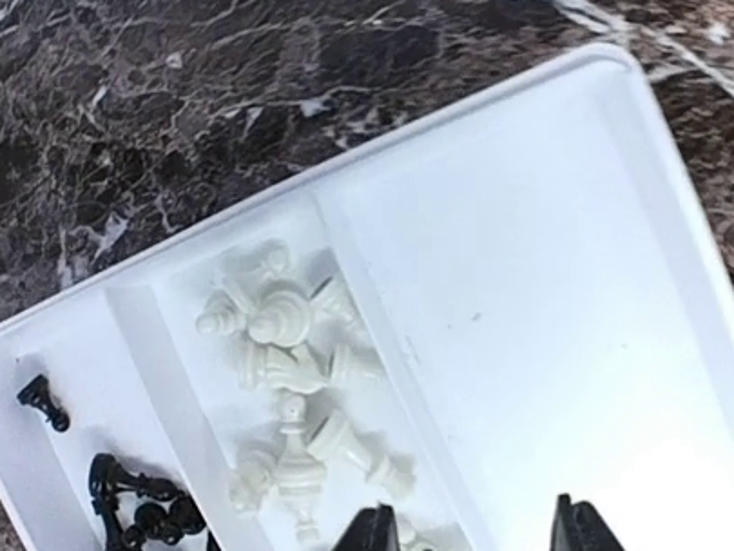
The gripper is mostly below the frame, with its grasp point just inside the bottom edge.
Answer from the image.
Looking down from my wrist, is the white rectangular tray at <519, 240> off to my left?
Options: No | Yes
No
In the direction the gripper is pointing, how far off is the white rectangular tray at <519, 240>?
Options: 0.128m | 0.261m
0.128m
